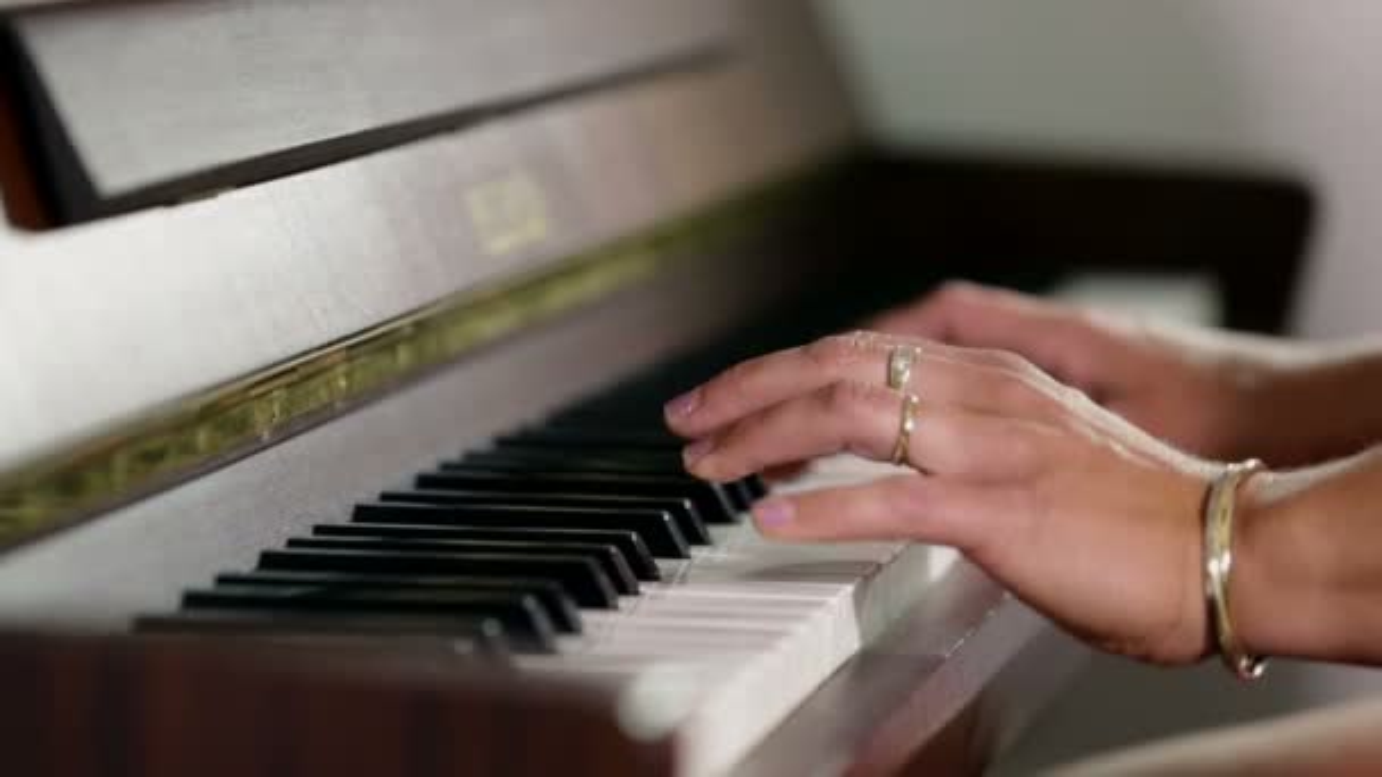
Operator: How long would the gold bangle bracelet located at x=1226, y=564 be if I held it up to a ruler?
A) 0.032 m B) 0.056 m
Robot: B
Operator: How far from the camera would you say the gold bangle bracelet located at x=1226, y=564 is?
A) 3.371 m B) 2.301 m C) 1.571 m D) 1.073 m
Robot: D
